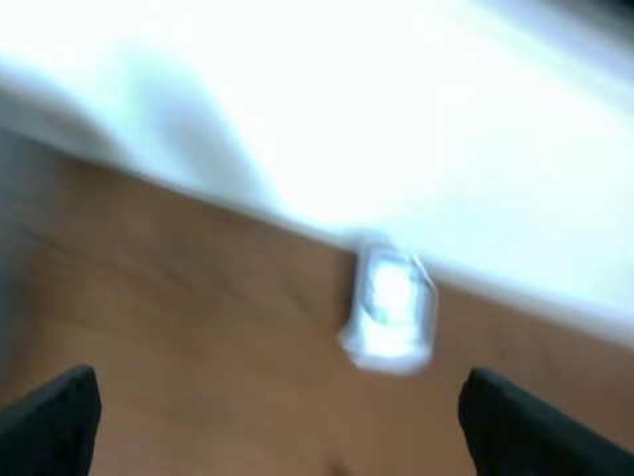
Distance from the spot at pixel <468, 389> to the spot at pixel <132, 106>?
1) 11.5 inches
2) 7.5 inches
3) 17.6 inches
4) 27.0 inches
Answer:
3)
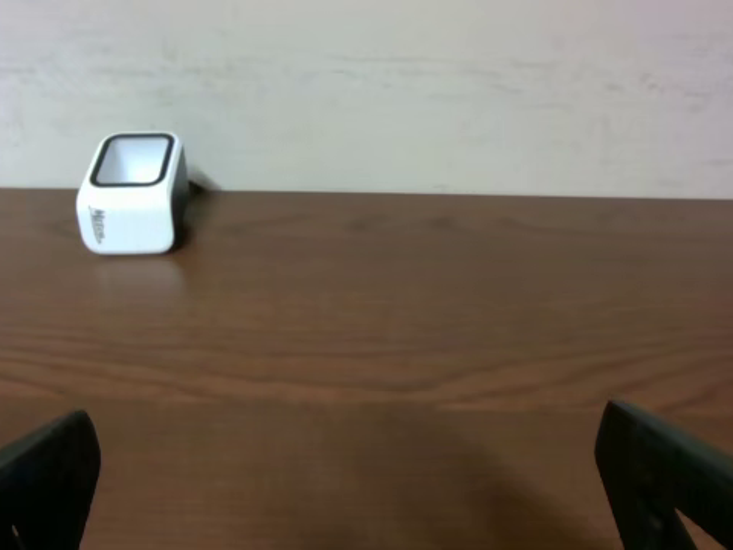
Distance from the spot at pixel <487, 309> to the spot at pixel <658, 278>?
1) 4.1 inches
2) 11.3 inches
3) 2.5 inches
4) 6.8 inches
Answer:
4)
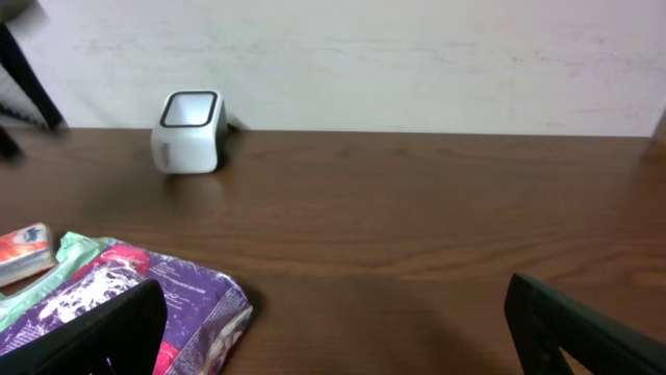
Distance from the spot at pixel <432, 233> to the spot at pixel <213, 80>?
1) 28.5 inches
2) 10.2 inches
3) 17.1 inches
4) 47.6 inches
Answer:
3)
